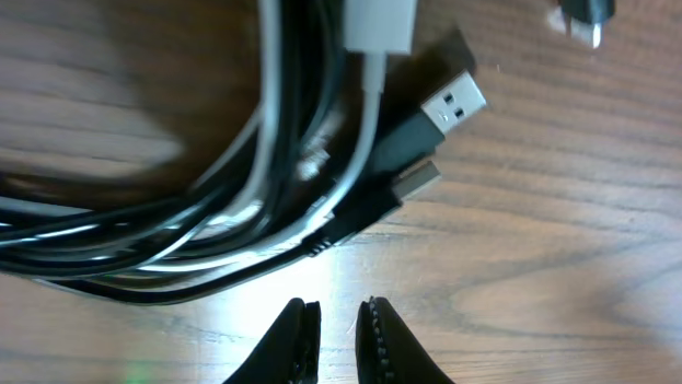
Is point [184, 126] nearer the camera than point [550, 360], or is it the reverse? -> point [184, 126]
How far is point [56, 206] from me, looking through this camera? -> 0.089 m
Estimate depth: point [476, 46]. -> 0.082 m
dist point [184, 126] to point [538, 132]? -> 0.095 m
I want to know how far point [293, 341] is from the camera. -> 0.071 m
